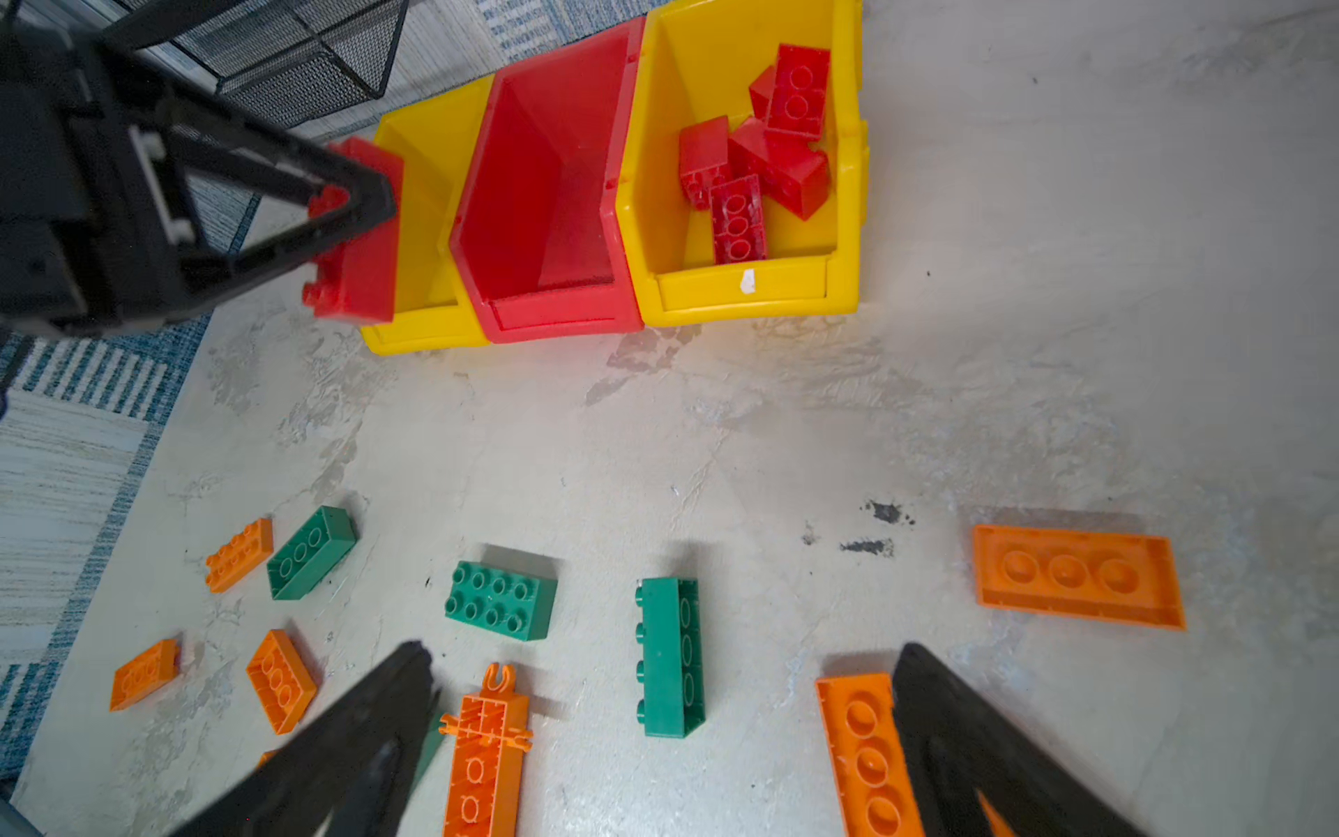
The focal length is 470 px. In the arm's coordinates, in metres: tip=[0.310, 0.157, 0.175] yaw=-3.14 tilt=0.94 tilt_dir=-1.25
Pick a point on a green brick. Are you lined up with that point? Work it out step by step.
Green brick: pixel (671, 710)
Spot straight below the gripper: (785, 650)
Gap right in the picture ≈ -0.048 m
Gap up in the picture ≈ -0.022 m
Picture right, in the arm's axes = (cos(yaw), sin(yaw)) = (cos(-3.14), sin(-3.14)) = (-1.000, -0.002)
Picture up, in the arm's axes = (-sin(yaw), cos(yaw)) = (0.002, -1.000)
Move = gap right · picture right + gap up · picture up = -0.048 · (-1.000, -0.002) + (-0.022) · (0.002, -1.000) = (0.048, 0.022) m
Target = tip + move = (0.310, 0.157) + (0.048, 0.022) = (0.358, 0.179) m
Length of the move = √(0.048² + 0.022²) = 0.053 m
Lined up (within 0.02 m)? 0.053 ≥ 0.02, so no
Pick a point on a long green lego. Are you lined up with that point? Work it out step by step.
Long green lego: pixel (323, 542)
Spot straight below the gripper: (785, 650)
Gap right in the picture ≈ -0.328 m
Gap up in the picture ≈ 0.066 m
Picture right, in the arm's axes = (cos(yaw), sin(yaw)) = (cos(-3.14), sin(-3.14)) = (-1.000, -0.002)
Picture up, in the arm's axes = (-sin(yaw), cos(yaw)) = (0.002, -1.000)
Move = gap right · picture right + gap up · picture up = -0.328 · (-1.000, -0.002) + 0.066 · (0.002, -1.000) = (0.328, -0.065) m
Target = tip + move = (0.310, 0.157) + (0.328, -0.065) = (0.638, 0.092) m
Length of the move = √(0.328² + (-0.065)²) = 0.334 m
Lined up (within 0.02 m)? 0.334 ≥ 0.02, so no
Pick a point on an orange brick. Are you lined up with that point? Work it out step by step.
Orange brick: pixel (1043, 570)
Spot straight below the gripper: (785, 650)
Gap right in the picture ≈ 0.109 m
Gap up in the picture ≈ 0.029 m
Picture right, in the arm's axes = (cos(yaw), sin(yaw)) = (cos(-3.14), sin(-3.14)) = (-1.000, -0.002)
Picture up, in the arm's axes = (-sin(yaw), cos(yaw)) = (0.002, -1.000)
Move = gap right · picture right + gap up · picture up = 0.109 · (-1.000, -0.002) + 0.029 · (0.002, -1.000) = (-0.109, -0.029) m
Target = tip + move = (0.310, 0.157) + (-0.109, -0.029) = (0.201, 0.128) m
Length of the move = √((-0.109)² + (-0.029)²) = 0.113 m
Lined up (within 0.02 m)? 0.113 ≥ 0.02, so no
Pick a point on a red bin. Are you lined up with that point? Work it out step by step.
Red bin: pixel (537, 242)
Spot straight below the gripper: (785, 650)
Gap right in the picture ≈ -0.156 m
Gap up in the picture ≈ 0.267 m
Picture right, in the arm's axes = (cos(yaw), sin(yaw)) = (cos(-3.14), sin(-3.14)) = (-1.000, -0.002)
Picture up, in the arm's axes = (-sin(yaw), cos(yaw)) = (0.002, -1.000)
Move = gap right · picture right + gap up · picture up = -0.156 · (-1.000, -0.002) + 0.267 · (0.002, -1.000) = (0.157, -0.267) m
Target = tip + move = (0.310, 0.157) + (0.157, -0.267) = (0.467, -0.110) m
Length of the move = √(0.157² + (-0.267)²) = 0.310 m
Lined up (within 0.02 m)? 0.310 ≥ 0.02, so no
